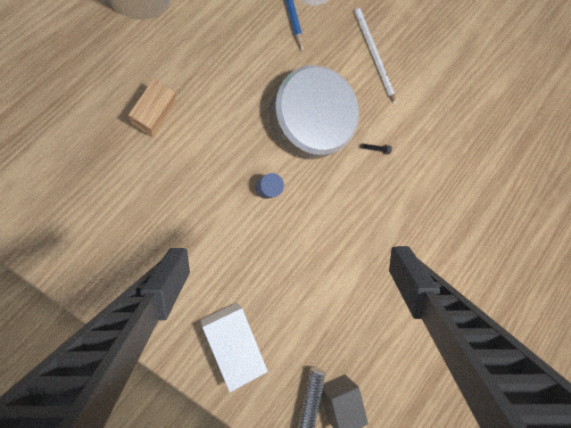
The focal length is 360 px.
[request] In this picture, how far from the camera is point (33, 14)? In centimeters, please. Digits only.
[reply] 29.6
[request] How far is the pencil seen at (375, 53) from where the picture was taken? In centimeters, please. Digits only.
[reply] 38.4
[request] In this picture, how far from the camera is the can seen at (314, 112)? In centimeters, please. Digits only.
[reply] 33.1
